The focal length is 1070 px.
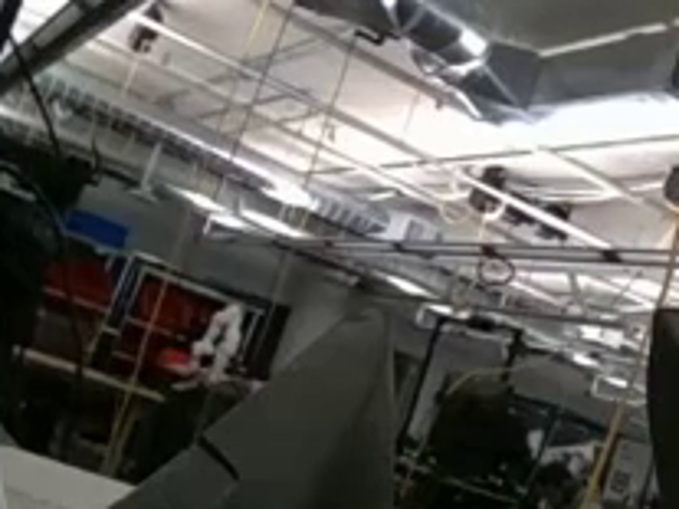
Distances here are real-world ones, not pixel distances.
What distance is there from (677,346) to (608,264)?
5.534 meters

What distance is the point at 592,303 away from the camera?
548.8 centimetres

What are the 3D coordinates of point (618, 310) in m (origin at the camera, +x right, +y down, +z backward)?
(1.459, 0.286, -5.477)

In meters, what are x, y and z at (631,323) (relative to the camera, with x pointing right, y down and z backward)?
(1.521, 0.353, -5.453)

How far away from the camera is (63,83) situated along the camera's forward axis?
5.346 m

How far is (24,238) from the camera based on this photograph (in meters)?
0.818

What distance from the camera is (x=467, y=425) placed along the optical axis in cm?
490.9

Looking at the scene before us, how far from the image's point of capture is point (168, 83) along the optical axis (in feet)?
17.667

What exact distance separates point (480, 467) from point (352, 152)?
1.722 m

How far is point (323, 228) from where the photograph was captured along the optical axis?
17.974ft

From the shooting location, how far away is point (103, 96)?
17.591 feet

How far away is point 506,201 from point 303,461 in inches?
217.66

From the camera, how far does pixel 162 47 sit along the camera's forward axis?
5.416 meters

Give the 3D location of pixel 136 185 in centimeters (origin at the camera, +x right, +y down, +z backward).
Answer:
(-98.4, -34.6, -528.4)

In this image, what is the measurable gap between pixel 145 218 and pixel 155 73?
0.732 meters

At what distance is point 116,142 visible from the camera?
17.600ft

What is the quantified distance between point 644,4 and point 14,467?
144.79 inches
